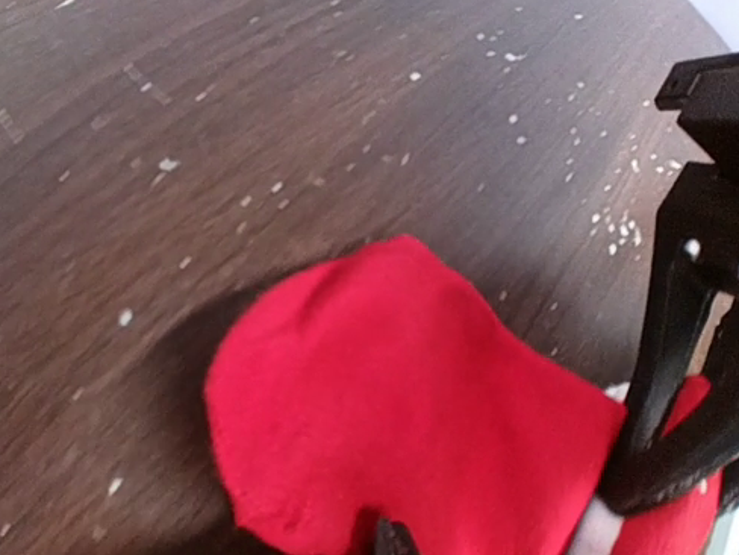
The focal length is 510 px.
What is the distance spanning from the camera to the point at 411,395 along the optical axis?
0.348 feet

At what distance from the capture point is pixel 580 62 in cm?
22.8

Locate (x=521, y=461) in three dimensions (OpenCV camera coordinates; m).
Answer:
(0.034, 0.040, 0.103)

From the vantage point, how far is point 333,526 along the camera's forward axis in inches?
3.34

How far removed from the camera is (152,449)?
0.089 metres

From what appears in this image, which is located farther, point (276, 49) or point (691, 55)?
point (691, 55)

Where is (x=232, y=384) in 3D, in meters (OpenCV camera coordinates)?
(-0.026, 0.020, 0.094)

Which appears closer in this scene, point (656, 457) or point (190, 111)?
point (656, 457)

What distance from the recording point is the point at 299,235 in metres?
0.122

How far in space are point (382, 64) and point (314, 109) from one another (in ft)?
0.121

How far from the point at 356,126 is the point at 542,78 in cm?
10.8

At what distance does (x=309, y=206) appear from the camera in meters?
0.126

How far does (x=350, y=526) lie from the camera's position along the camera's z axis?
0.086 meters

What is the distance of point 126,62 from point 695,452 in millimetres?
166

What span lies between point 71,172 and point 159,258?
31 mm

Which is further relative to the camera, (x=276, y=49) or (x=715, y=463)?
(x=276, y=49)

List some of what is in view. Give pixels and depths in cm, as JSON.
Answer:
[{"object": "sock", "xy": [408, 419], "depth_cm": 10.3}]

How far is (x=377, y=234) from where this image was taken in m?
0.131
